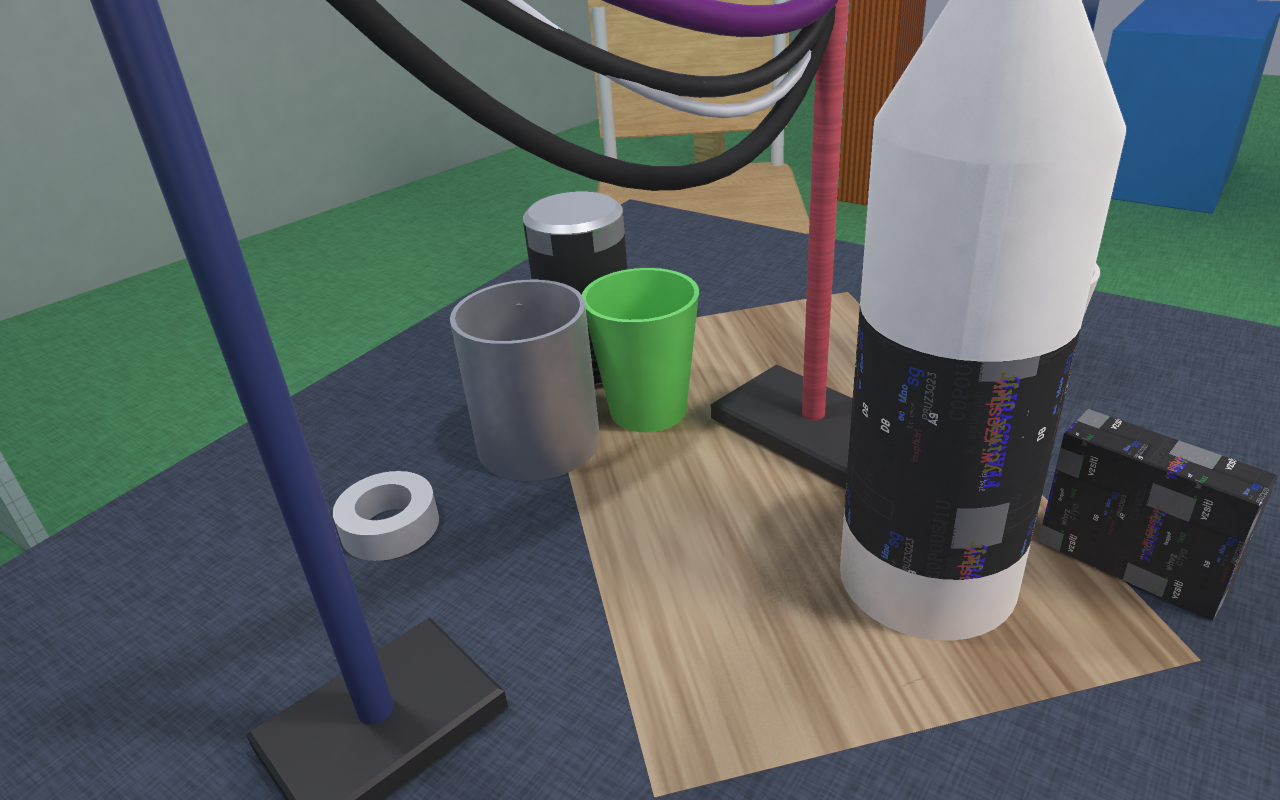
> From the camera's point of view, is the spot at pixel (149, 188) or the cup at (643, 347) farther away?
spot at pixel (149, 188)
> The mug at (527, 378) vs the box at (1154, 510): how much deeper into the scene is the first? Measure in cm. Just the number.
8.8
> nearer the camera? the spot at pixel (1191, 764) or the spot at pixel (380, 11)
spot at pixel (380, 11)
